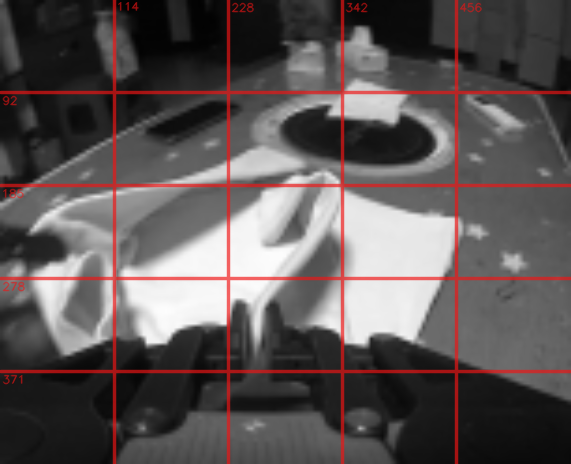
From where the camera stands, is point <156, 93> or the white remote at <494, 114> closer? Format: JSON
{"estimate": "white remote at <494, 114>"}
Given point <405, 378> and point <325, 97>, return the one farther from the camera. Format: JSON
{"estimate": "point <325, 97>"}
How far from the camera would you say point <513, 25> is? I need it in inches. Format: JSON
{"estimate_in": 130.9}
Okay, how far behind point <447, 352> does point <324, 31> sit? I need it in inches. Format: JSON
{"estimate_in": 134.5}
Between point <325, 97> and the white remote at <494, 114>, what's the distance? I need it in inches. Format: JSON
{"estimate_in": 12.7}
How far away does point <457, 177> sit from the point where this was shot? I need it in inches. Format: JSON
{"estimate_in": 16.5}
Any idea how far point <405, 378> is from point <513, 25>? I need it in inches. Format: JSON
{"estimate_in": 196.2}
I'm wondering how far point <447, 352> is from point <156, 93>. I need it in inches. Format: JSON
{"estimate_in": 133.1}
